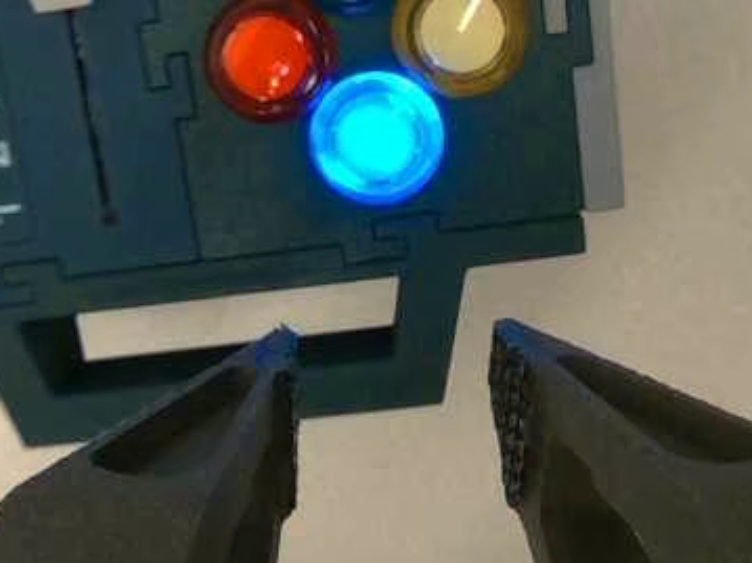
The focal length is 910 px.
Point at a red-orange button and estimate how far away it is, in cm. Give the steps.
Location: (269, 55)
Endpoints: (230, 104), (306, 3)
Size in the image = sqrt((306 - 230)^2 + (104 - 3)^2) = 126 px
Actual size ≈ 3.1 cm
Depth = focal length * actual size / size in the image = 910 * 3.1 / 126 = 22.4 cm
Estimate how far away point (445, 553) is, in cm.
35.2
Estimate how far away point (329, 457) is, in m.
0.346
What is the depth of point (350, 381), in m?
0.246
